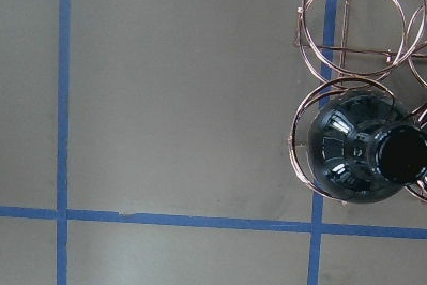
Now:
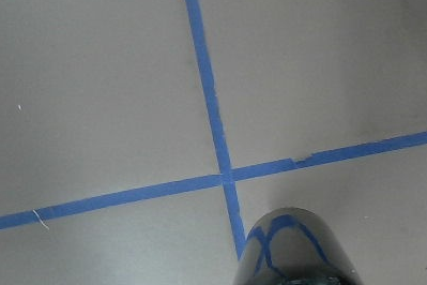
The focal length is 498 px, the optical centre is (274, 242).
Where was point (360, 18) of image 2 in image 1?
[197, 114]
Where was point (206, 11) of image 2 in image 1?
[72, 78]
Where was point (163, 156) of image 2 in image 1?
[13, 184]
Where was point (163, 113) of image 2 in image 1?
[21, 149]
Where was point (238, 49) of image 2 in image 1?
[92, 114]
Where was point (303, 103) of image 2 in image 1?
[137, 170]
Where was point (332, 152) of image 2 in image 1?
[153, 216]
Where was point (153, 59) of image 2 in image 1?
[22, 106]
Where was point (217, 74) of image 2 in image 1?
[71, 130]
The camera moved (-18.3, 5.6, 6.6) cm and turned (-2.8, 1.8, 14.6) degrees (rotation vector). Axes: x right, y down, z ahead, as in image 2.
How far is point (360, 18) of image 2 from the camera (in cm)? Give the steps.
Same point in image 1: (197, 114)
Lens distortion: small
Corrected for the turn = (197, 114) rotated by (2.8, -1.8, -14.6) degrees = (146, 113)
Disparity in x = 146 - 360 = -214 px
Pixels from centre = 146 - 274 = -128 px
Depth = (focal length × move right - pixels from centre × move ahead) / disparity = (498 × (-18.3) - (-128) × 6.6) / (-214) = (-9113.4 - (-844.8)) / (-214) = -8268.6 / (-214) = 38.6 cm
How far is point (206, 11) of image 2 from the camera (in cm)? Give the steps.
Same point in image 1: (72, 78)
Lens distortion: small
Corrected for the turn = (72, 78) rotated by (2.8, -1.8, -14.6) degrees = (11, 109)
Disparity in x = 11 - 206 = -195 px
Pixels from centre = 11 - 274 = -263 px
Depth = (focal length × move right - pixels from centre × move ahead) / disparity = (498 × (-18.3) - (-263) × 6.6) / (-195) = (-9113.4 - (-1735.8)) / (-195) = -7377.6 / (-195) = 37.8 cm
